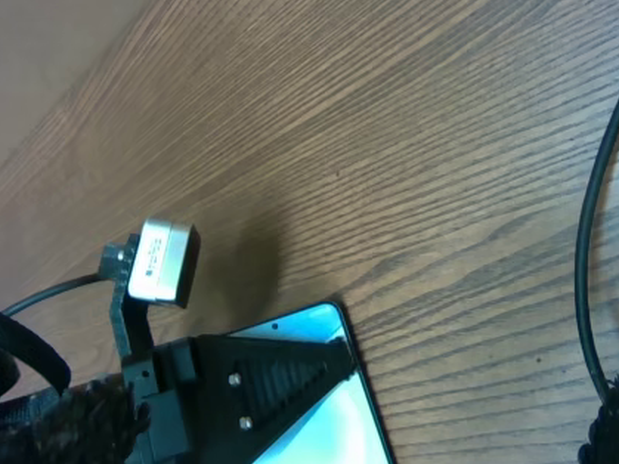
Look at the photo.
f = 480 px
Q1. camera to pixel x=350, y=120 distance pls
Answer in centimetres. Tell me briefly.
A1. The distance from the camera to pixel x=350, y=120 is 26.9 centimetres.

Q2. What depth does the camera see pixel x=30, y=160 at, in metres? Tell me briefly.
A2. Relative to the camera, pixel x=30, y=160 sits at a depth of 0.589 metres.

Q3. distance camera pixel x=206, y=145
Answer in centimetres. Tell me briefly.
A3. The range from the camera to pixel x=206, y=145 is 36.1 centimetres.

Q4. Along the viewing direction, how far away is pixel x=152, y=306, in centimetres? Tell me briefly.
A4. Pixel x=152, y=306 is at a depth of 42.3 centimetres.

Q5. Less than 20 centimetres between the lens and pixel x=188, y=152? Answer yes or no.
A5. no

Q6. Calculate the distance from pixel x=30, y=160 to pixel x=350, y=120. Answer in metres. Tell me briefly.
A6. Pixel x=350, y=120 lies at a distance from pixel x=30, y=160 of about 0.468 metres.

